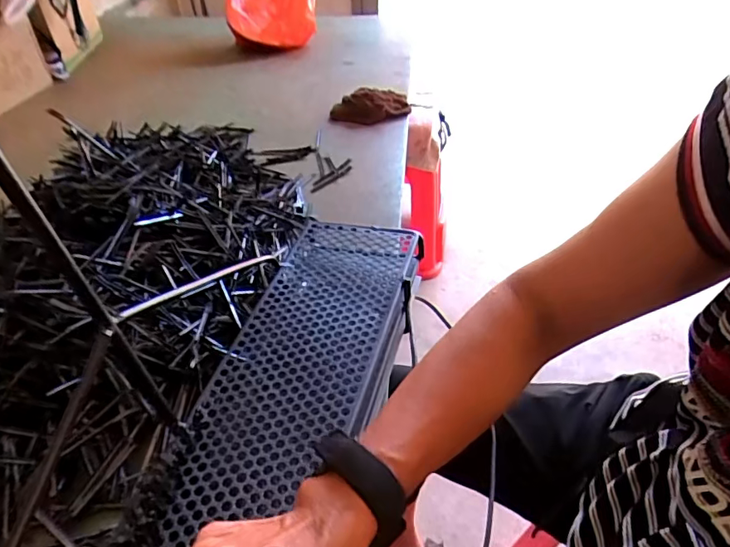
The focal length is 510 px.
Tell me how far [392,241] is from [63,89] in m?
0.90

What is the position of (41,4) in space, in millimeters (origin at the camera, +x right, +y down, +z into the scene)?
(-664, -552, 1040)

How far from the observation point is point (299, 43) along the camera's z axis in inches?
46.09

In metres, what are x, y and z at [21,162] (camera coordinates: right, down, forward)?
(-0.720, -0.234, 1.065)

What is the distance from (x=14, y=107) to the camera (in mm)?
1008

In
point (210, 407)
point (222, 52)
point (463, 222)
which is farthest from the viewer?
point (463, 222)

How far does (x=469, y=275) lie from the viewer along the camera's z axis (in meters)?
1.41

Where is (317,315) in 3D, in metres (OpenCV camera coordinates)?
(-0.048, 0.043, 0.516)

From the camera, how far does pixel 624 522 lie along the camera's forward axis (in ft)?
1.28

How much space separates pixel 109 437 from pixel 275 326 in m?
0.20

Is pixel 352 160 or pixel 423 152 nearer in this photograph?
pixel 352 160

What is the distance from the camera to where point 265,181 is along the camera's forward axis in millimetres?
819

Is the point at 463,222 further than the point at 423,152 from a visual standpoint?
Yes

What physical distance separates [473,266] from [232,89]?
0.79 m

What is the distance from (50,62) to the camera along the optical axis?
1098 millimetres

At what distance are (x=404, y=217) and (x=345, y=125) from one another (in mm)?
515

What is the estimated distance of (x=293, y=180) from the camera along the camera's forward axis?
32.13 inches

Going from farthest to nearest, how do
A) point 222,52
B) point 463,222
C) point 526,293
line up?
point 463,222
point 222,52
point 526,293

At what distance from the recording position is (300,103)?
1043 millimetres

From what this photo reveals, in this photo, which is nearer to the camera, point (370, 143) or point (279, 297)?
point (279, 297)

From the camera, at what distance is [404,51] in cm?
115.9

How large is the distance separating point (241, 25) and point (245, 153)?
44.8 cm

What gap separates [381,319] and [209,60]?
983 mm
